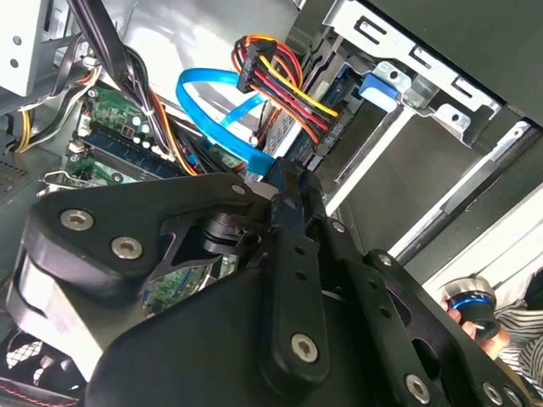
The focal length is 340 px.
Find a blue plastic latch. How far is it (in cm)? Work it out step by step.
Pixel: (376, 91)
Opposite edges: (362, 82), (397, 104)
Size in pixels = sqrt((397 - 362)^2 + (104 - 82)^2) = 41 px
True size ≈ 1.8 cm
Depth = focal length * true size / size in pixels = 340 * 1.8 / 41 = 14.9 cm
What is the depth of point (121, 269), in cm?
6.6
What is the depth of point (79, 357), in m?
0.07
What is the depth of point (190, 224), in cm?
9.7
